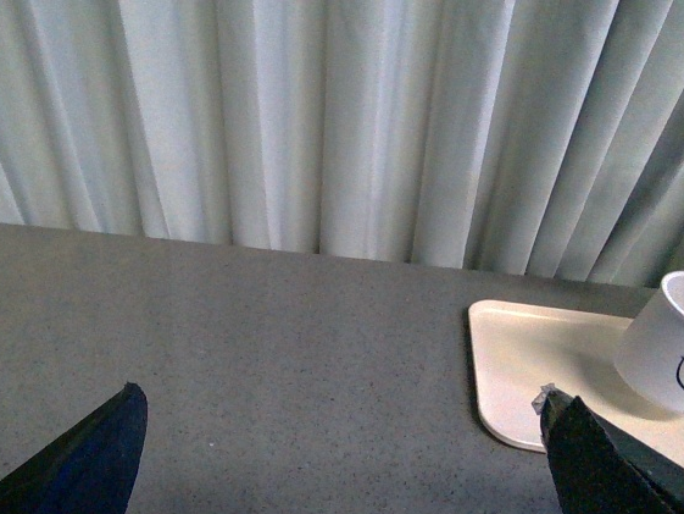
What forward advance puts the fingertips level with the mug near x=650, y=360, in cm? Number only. 23.8
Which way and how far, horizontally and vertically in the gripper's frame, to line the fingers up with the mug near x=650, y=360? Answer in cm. 28.1 right, 17.0 down
